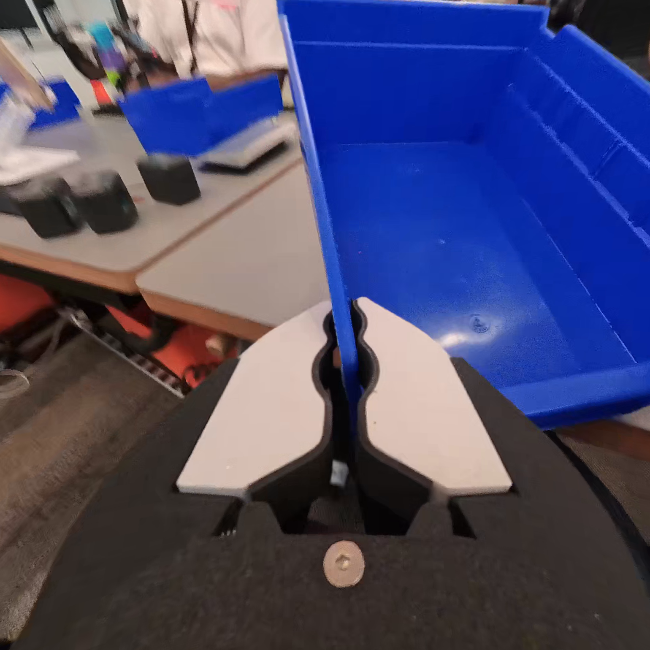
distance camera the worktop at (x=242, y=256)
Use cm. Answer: roughly 39.8 centimeters
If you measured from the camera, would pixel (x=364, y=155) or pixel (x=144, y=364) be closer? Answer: pixel (x=364, y=155)
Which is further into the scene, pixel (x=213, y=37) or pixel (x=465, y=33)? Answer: pixel (x=213, y=37)
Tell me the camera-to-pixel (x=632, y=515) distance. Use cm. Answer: roughly 78.7 centimeters
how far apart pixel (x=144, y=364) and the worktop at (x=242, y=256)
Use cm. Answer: roughly 104.8 centimeters
